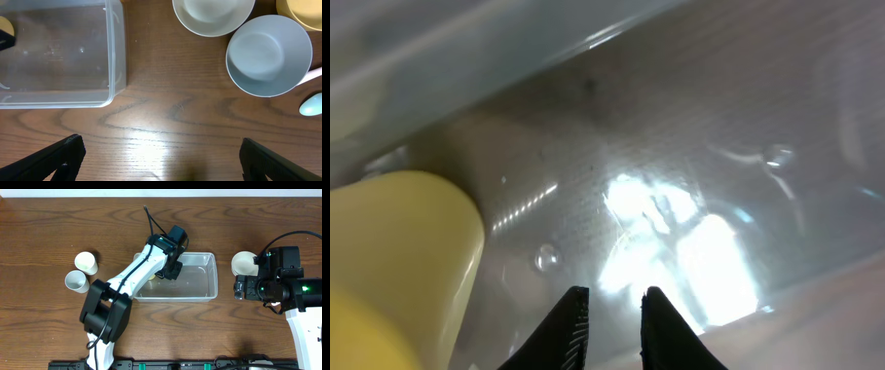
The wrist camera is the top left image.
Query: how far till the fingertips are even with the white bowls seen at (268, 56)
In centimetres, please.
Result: 20.8 centimetres
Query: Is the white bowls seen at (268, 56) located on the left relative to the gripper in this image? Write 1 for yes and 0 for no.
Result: 0
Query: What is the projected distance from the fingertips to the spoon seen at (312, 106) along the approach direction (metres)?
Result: 0.168 metres
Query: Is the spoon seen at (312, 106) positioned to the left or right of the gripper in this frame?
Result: right
